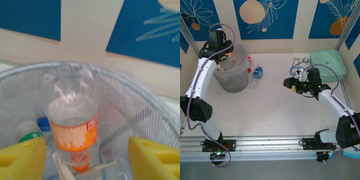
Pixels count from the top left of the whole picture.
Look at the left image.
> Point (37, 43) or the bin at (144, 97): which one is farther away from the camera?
Of point (37, 43) and the bin at (144, 97), the one farther from the camera is point (37, 43).
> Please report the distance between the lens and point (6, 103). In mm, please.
The z-distance from the camera to point (6, 103) is 178 mm.
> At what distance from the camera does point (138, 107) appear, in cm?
Seen from the camera, point (138, 107) lies at a depth of 18.6 cm.
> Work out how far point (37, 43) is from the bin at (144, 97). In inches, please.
Measured point to point, point (37, 43) and the bin at (144, 97) are 13.6 in apart.
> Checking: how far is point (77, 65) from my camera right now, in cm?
Point (77, 65) sits 17.8 cm from the camera.
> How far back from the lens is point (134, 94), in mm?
Point (134, 94) has a depth from the camera of 179 mm.
